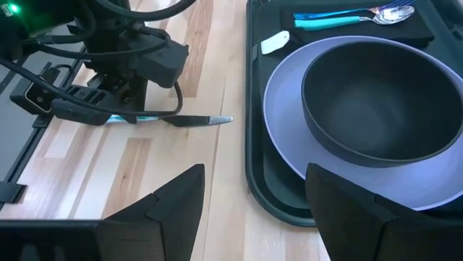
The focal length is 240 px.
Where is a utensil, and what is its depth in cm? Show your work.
Position in the image: (391, 15)
Endpoints: (302, 27), (412, 13)
Apparent size = sqrt((412 - 302)**2 + (27 - 13)**2) = 111 px
Physical size ~ 18.8 cm
Distance from the camera = focal length * physical size / apparent size = 240 * 18.8 / 111 = 40.6 cm
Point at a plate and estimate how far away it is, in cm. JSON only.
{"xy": [422, 184], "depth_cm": 25.4}
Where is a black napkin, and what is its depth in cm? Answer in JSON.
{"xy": [409, 32], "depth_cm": 39.0}
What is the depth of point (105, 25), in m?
0.227
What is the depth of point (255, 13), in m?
0.454
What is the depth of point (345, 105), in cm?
30.5
